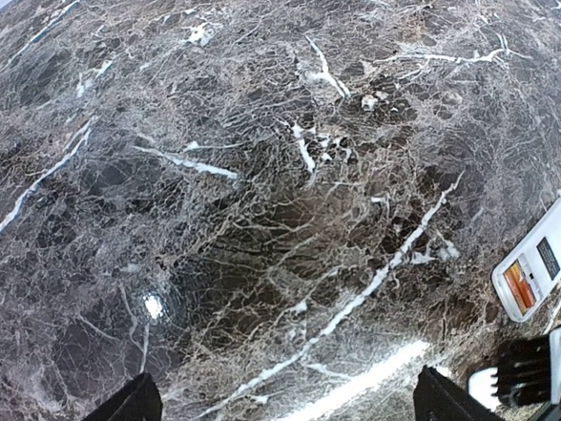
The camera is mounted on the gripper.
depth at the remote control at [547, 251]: 22 cm
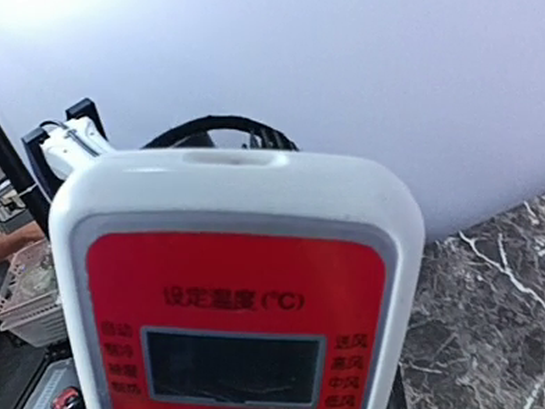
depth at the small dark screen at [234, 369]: 7 cm
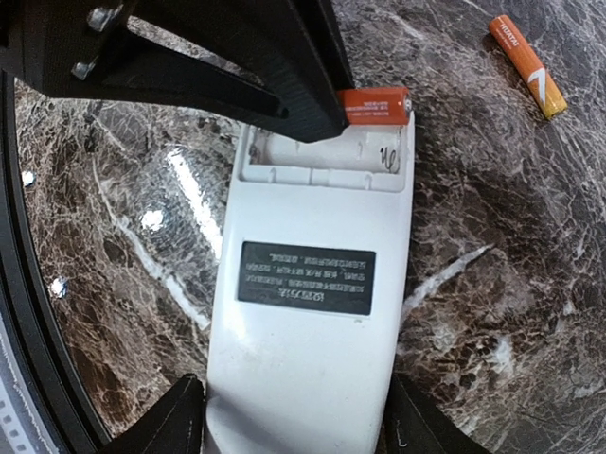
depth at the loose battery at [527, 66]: 9 cm
